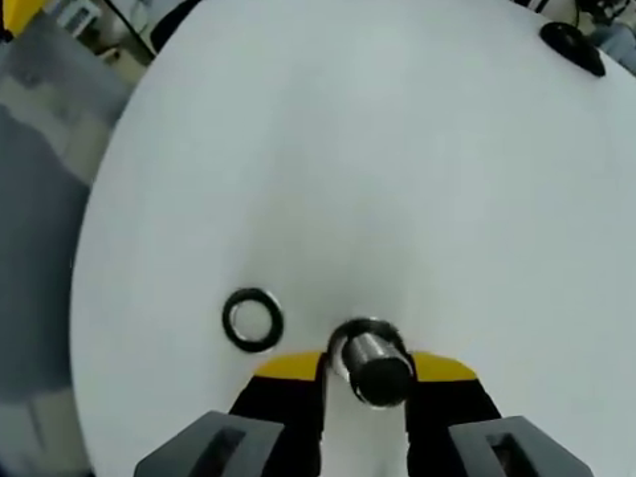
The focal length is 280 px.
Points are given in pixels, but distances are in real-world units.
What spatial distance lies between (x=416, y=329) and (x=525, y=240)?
0.294ft

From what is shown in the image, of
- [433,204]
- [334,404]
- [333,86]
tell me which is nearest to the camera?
[334,404]

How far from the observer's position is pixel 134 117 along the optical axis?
0.600 ft

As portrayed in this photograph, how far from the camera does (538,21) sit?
195 millimetres

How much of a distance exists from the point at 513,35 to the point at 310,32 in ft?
0.712

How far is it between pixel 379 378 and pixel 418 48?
0.230 m

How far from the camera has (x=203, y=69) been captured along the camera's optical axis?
0.615 feet

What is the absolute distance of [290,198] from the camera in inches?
6.11

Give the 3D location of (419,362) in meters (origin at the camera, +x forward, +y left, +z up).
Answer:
(0.090, -0.035, -0.045)

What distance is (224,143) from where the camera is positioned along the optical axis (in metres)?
0.167

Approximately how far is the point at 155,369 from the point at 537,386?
0.773 feet

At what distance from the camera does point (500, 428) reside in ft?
0.151

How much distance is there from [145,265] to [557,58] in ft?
1.409

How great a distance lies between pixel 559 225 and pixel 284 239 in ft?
0.596

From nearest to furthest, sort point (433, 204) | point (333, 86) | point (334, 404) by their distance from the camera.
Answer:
1. point (334, 404)
2. point (433, 204)
3. point (333, 86)

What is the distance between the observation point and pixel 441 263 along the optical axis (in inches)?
5.56

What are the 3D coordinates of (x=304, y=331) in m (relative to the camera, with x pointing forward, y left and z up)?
(0.139, 0.008, -0.048)

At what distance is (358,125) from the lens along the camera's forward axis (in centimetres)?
16.4

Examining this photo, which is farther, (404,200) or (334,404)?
(404,200)

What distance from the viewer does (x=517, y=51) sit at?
0.179 meters

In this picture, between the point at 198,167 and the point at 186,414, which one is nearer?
the point at 186,414

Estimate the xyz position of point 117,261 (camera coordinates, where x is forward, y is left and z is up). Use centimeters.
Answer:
(15.5, 13.7, -1.6)
